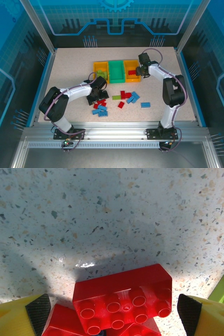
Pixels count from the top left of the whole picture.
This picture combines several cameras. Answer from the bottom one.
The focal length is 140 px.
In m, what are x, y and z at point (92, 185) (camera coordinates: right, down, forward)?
(-0.011, -0.037, 0.075)

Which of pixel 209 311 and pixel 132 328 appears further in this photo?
pixel 132 328

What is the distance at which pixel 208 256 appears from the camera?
10.5cm

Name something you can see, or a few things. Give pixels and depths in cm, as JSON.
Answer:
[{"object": "red eight-stud brick", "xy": [122, 297], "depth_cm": 8.6}]

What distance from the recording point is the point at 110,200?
0.259 ft

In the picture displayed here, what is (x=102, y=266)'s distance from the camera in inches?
3.79

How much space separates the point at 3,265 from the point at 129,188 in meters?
0.092

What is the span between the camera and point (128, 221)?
85 mm

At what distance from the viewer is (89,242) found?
88 mm

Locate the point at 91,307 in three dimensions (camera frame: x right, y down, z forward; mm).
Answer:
(-12, 33, 82)

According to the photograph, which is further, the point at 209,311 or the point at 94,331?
the point at 94,331

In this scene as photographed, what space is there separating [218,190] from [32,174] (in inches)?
4.26

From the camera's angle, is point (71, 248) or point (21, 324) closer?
point (21, 324)

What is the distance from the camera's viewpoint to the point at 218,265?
0.110m

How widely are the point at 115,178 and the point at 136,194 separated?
0.58 inches

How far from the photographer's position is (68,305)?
4.20 inches

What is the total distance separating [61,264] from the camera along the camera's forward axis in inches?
3.61

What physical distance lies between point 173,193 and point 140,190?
0.069 ft
